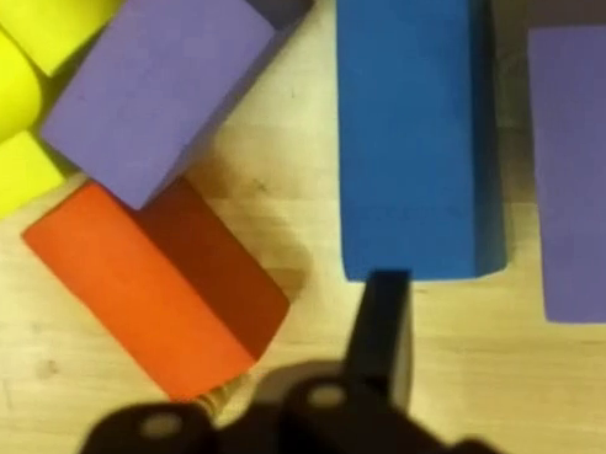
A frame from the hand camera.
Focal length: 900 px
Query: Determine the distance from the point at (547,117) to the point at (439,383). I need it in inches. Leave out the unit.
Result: 6
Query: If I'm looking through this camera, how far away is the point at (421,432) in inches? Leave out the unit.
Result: 4
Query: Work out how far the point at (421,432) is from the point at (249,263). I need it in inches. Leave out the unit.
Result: 9
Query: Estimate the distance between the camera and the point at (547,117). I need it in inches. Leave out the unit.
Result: 8
